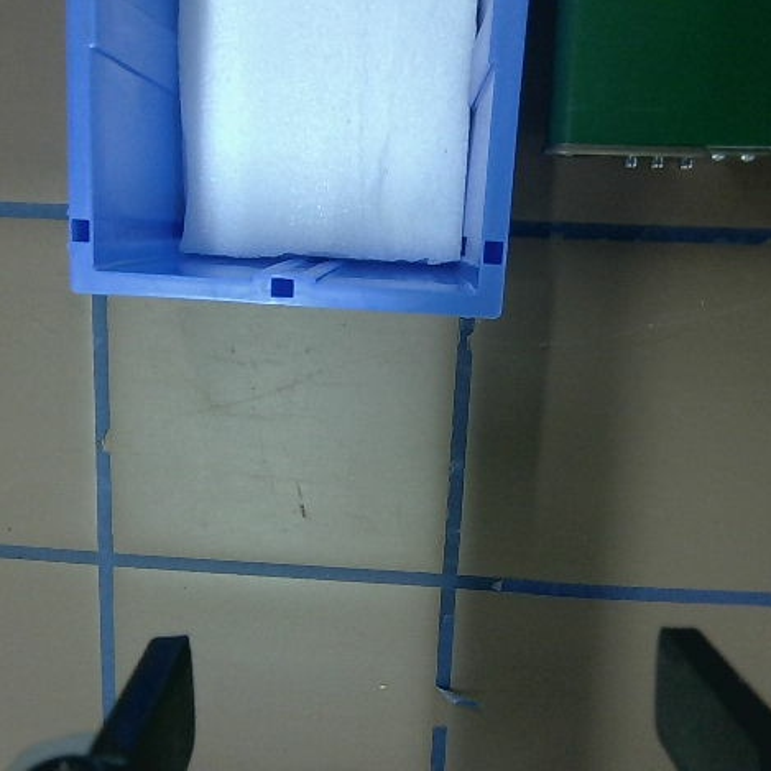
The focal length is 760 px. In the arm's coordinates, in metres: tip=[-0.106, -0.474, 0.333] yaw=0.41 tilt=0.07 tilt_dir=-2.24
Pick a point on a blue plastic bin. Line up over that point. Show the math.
Blue plastic bin: pixel (122, 76)
Where the gripper would land: (413, 391)
Offset right in the image ≈ -0.139 m
Offset up in the image ≈ 0.175 m
Image right, in the arm's axes = (cos(yaw), sin(yaw)) = (cos(0.41), sin(0.41)) = (0.917, 0.399)
Image up, in the arm's axes = (-sin(yaw), cos(yaw)) = (-0.399, 0.917)
Move = offset right · image right + offset up · image up = -0.139 · (0.917, 0.399) + 0.175 · (-0.399, 0.917) = (-0.197, 0.105) m
Target = tip + move = (-0.106, -0.474) + (-0.197, 0.105) = (-0.303, -0.369) m
Distance to move = √((-0.197)² + 0.105²) = 0.223 m
Already lined up (within 0.02 m)? 0.223 ≥ 0.02, so no
